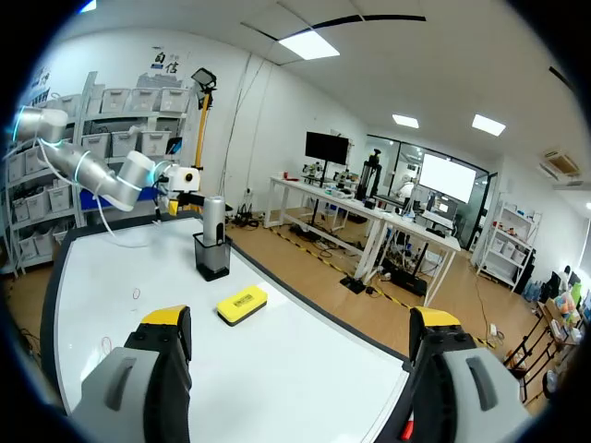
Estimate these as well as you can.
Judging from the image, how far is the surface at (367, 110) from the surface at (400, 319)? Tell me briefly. Around 14.8 feet, point to point.
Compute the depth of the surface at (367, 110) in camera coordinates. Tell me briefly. Estimated at 12.9 feet.
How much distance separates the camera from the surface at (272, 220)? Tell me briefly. About 10.3 feet from the camera.
